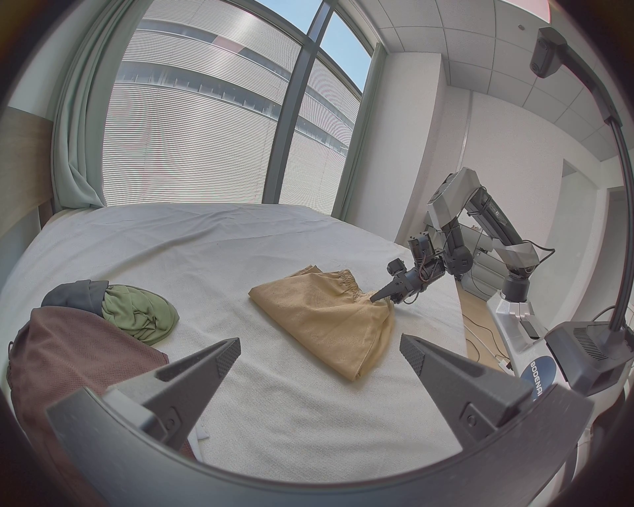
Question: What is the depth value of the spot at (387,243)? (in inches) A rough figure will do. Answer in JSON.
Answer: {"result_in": 44}

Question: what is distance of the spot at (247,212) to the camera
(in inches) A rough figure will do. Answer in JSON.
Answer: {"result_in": 38}

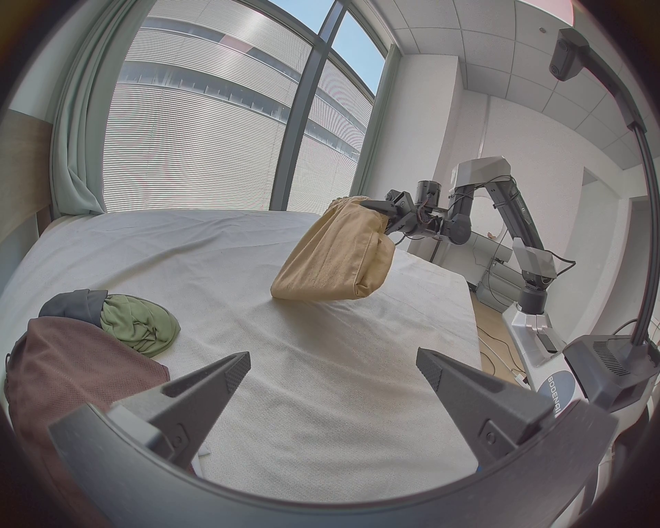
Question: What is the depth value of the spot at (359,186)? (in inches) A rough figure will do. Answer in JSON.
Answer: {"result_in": 80}

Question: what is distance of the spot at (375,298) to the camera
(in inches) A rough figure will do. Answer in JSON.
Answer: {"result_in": 19}

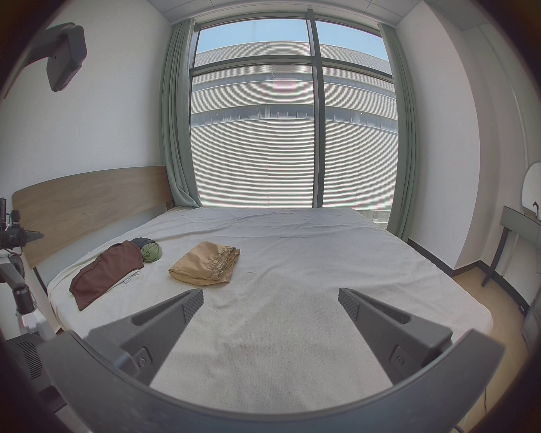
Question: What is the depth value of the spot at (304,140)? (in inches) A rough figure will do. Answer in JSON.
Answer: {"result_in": 55}

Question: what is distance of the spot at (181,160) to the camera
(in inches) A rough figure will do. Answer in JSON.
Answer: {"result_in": 52}

